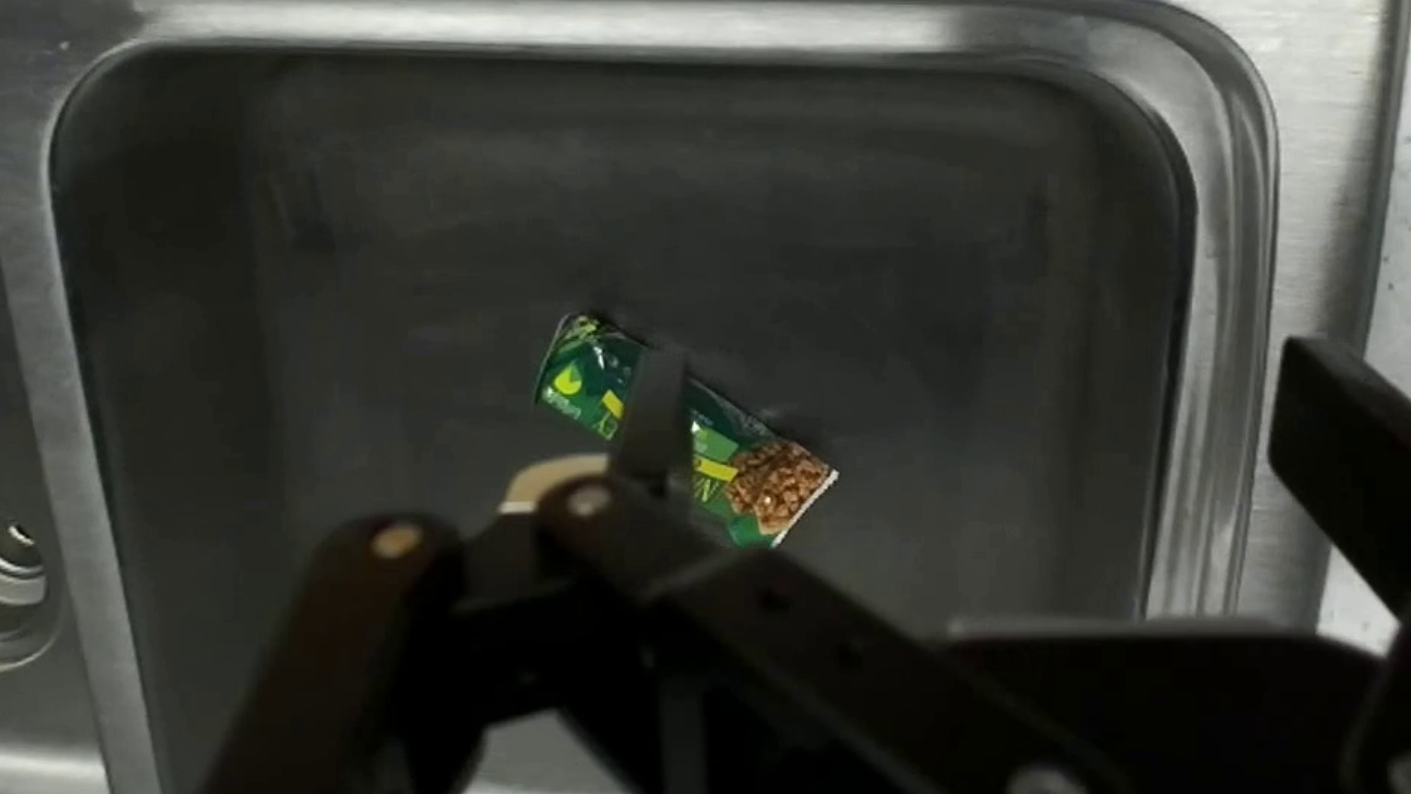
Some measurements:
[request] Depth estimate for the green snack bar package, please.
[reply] 477 millimeters, roughly.
